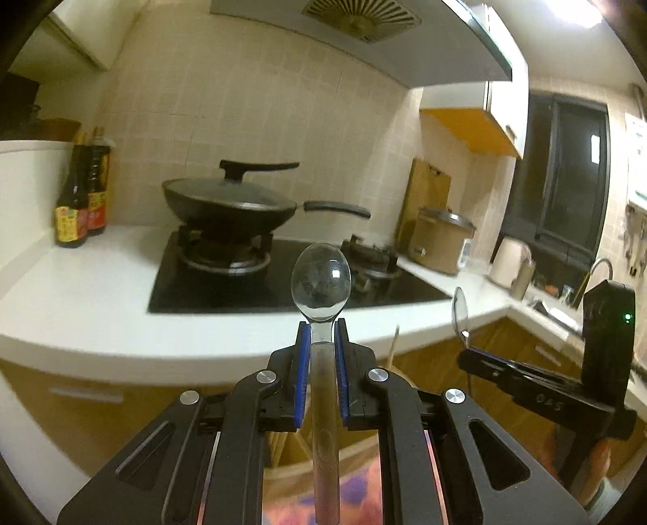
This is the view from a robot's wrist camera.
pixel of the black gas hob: (227, 287)
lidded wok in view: yes
